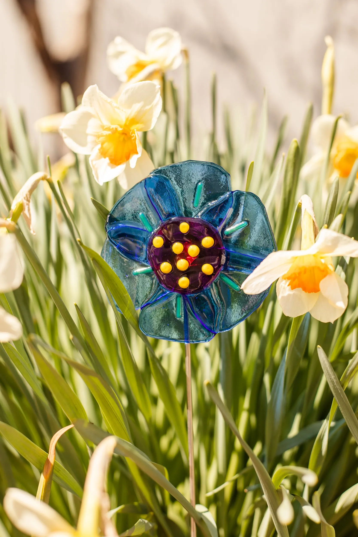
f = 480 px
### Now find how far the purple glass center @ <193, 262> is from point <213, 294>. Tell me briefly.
Roughly 3.3 cm in a straight line.

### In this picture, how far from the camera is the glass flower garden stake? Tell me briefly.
34.2 cm, roughly.

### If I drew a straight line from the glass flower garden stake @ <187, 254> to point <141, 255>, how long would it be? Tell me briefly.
That's roughly 4.1 cm.

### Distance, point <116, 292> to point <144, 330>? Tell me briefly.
Somewhere around 4.0 cm.

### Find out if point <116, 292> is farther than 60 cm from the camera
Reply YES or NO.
NO

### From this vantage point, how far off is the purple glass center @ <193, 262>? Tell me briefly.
Roughly 34.4 cm from the viewpoint.

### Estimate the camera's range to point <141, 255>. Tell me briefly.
36.4 cm, roughly.

